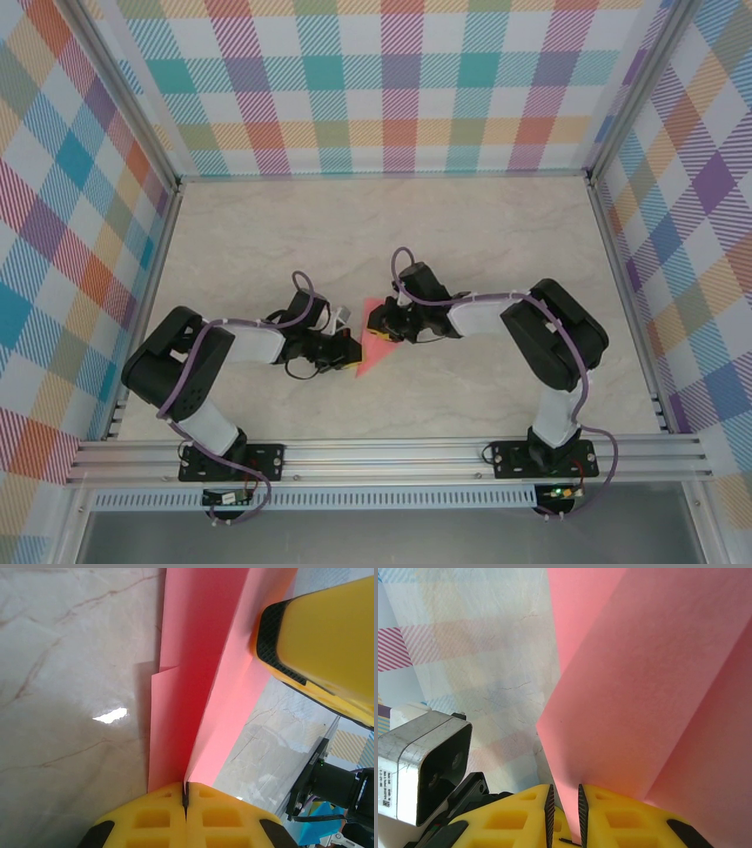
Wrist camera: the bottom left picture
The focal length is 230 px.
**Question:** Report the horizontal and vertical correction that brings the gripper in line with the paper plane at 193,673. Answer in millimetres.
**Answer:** 2 to the right; 51 up

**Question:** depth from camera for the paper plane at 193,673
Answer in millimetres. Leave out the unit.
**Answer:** 71

